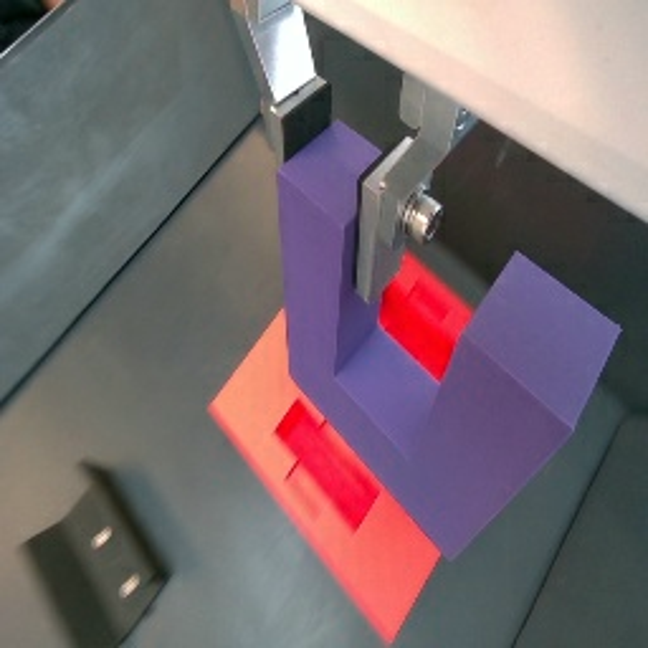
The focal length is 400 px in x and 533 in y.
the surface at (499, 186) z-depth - 15.9 inches.
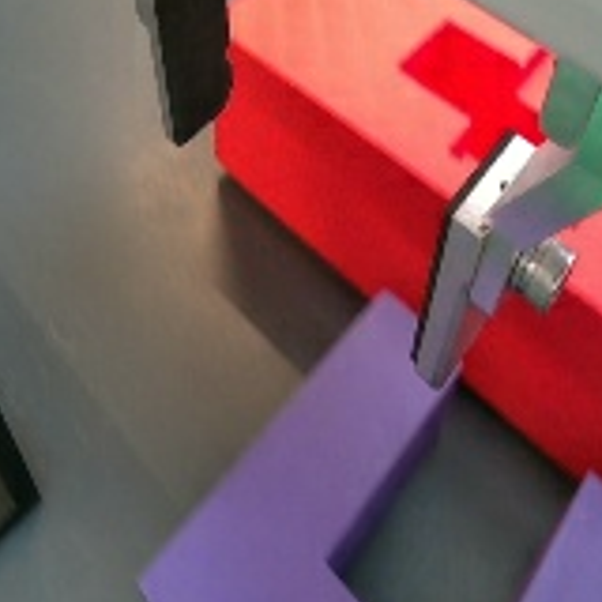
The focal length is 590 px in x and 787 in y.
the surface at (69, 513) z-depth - 6.9 inches.
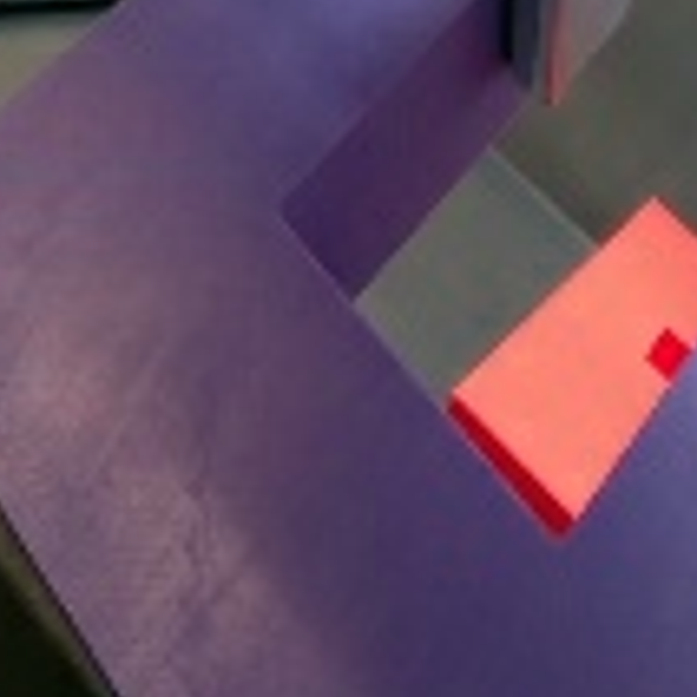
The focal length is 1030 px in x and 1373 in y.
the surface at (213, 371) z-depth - 6.1 inches.
